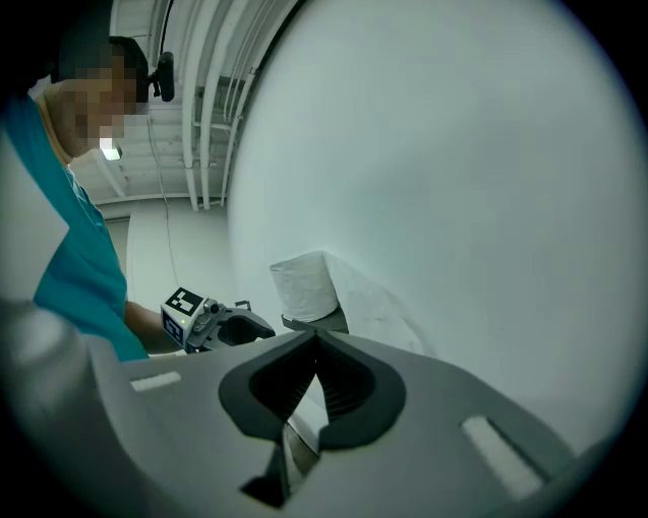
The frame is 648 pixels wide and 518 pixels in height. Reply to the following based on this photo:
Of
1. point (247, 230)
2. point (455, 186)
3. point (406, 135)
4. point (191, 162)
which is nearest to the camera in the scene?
point (455, 186)

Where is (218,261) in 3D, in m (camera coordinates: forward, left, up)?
(1.930, 1.495, -0.041)

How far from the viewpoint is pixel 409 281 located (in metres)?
0.173

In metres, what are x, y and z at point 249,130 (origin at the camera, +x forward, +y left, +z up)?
(0.780, 0.493, 0.852)

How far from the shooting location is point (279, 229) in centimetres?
46.2

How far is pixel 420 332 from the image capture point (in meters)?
0.165

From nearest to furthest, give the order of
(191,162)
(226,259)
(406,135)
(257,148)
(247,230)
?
1. (406,135)
2. (257,148)
3. (247,230)
4. (191,162)
5. (226,259)

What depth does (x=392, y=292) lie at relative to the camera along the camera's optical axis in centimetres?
19.3

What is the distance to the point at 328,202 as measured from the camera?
272 millimetres

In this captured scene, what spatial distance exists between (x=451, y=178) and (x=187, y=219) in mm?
2790

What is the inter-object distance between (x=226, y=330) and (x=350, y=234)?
28.3 centimetres

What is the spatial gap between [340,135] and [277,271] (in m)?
0.258

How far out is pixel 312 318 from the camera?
0.741 ft

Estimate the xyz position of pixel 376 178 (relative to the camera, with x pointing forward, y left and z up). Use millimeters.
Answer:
(189, -72, 110)

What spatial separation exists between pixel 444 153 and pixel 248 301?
4.273 ft

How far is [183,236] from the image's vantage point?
68.65 inches

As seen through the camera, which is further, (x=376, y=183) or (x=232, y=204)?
(x=232, y=204)

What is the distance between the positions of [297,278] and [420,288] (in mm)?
167

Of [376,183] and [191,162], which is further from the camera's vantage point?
[191,162]

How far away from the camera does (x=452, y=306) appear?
0.135 meters

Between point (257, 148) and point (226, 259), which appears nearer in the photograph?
point (257, 148)

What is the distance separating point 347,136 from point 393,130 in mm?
86

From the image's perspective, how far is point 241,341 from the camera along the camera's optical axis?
0.282 meters
